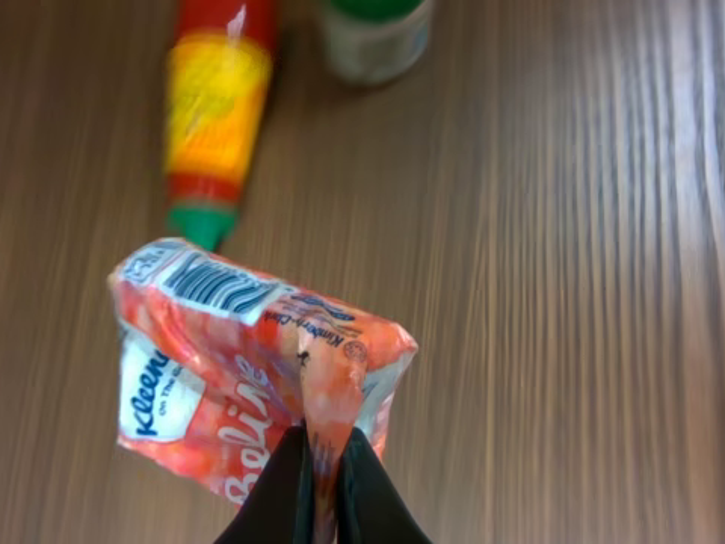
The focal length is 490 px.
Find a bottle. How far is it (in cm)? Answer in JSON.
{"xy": [376, 29], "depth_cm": 26.7}
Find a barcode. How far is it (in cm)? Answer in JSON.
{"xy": [215, 287], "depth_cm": 11.0}
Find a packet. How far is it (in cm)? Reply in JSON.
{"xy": [256, 357], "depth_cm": 10.0}
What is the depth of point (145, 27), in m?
0.35
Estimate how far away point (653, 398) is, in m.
0.27
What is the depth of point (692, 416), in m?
0.26
